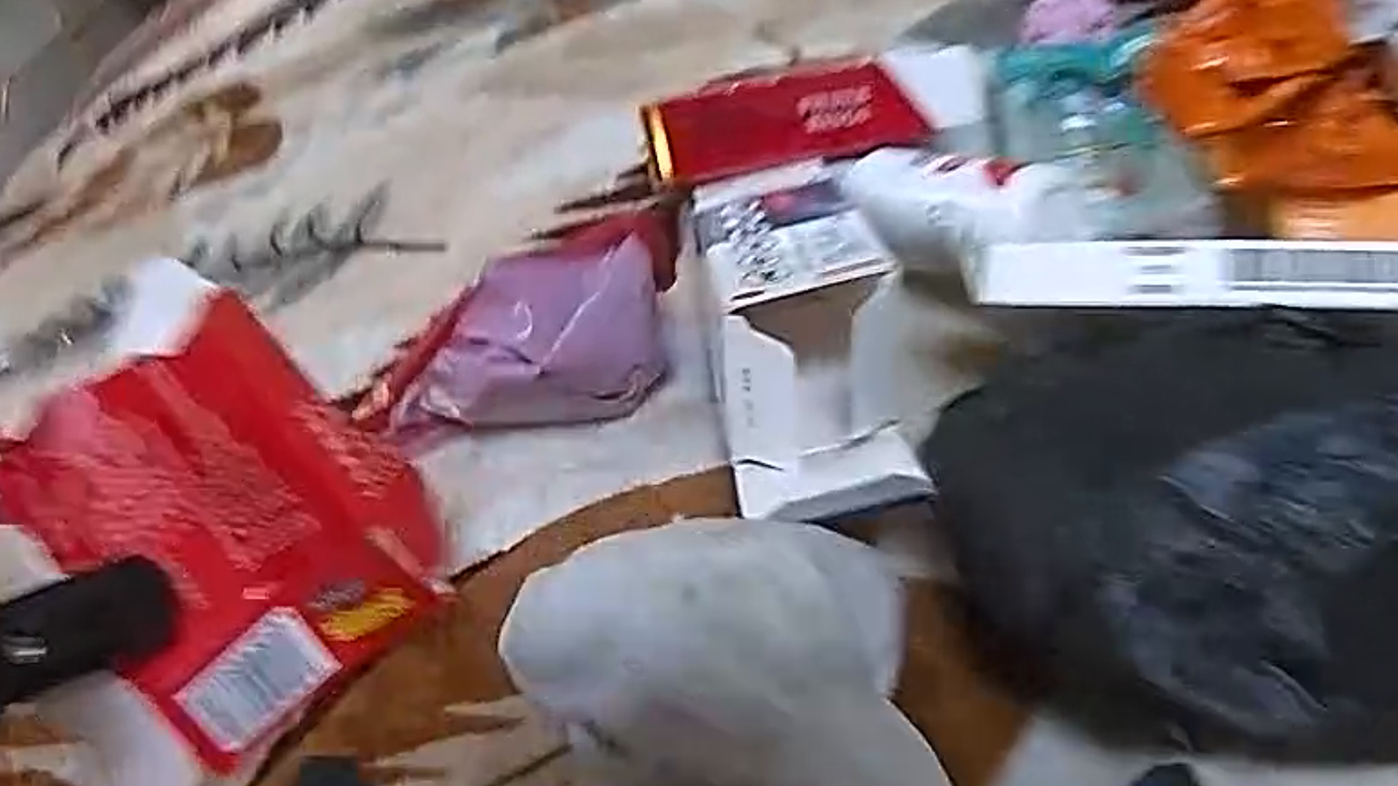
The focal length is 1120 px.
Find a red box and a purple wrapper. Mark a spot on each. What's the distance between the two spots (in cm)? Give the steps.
Red box: at (783, 118), depth ≈ 27.6 cm
Purple wrapper: at (547, 345), depth ≈ 24.2 cm
Difference across the image ≈ 8.2 cm
Depth difference = 27.6 - 24.2 = 3.4 cm
Distance = sqrt(difference across the image^2 + depth difference^2) = sqrt(8.2^2 + 3.4^2) = 8.9 cm
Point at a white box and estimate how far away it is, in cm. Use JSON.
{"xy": [803, 354], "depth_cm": 22.6}
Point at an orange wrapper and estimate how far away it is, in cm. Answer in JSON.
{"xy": [1289, 84], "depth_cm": 21.0}
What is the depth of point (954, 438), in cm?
19.7
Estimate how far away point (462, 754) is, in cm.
21.7
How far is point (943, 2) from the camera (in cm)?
35.7
